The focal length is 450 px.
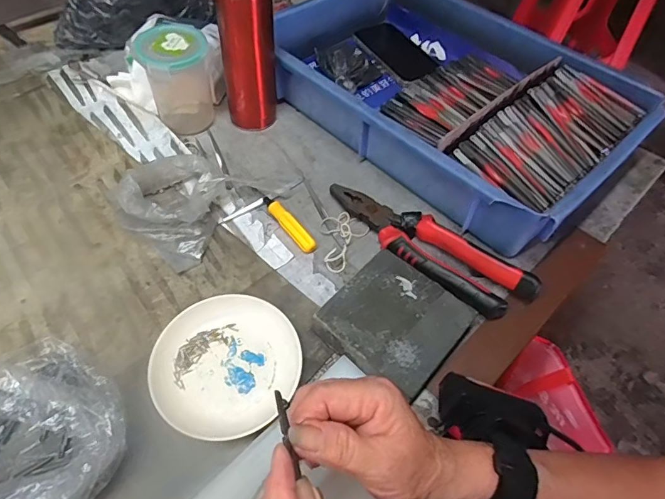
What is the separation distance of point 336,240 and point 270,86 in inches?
8.70

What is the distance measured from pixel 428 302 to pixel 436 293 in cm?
1.5

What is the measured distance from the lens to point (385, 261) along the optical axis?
1.394 feet

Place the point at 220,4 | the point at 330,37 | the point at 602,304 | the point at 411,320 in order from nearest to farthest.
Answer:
the point at 411,320
the point at 220,4
the point at 330,37
the point at 602,304

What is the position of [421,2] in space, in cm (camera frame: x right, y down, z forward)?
(13.3, -37.3, 68.4)

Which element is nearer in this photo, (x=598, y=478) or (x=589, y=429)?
(x=598, y=478)

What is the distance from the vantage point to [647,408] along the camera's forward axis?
1062 mm

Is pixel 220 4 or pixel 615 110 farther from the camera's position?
pixel 615 110

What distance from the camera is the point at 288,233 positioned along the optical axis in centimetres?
46.3

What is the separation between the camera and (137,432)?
1.136 feet

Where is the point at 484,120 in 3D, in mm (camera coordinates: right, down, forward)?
(161, -139, 490)

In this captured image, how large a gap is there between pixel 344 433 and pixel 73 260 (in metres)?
0.329

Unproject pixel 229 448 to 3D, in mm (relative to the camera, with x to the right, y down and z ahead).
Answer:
(-78, 149, 341)

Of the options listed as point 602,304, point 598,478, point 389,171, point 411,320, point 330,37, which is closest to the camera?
point 598,478

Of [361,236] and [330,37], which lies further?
[330,37]

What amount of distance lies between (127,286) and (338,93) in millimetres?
295

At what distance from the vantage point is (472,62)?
2.104 feet

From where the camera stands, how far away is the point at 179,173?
1.642 ft

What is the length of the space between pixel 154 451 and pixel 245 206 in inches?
9.94

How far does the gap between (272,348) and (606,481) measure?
9.88 inches

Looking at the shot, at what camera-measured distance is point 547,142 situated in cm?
50.1

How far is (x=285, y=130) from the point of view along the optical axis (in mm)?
574

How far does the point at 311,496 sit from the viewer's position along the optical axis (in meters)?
0.244
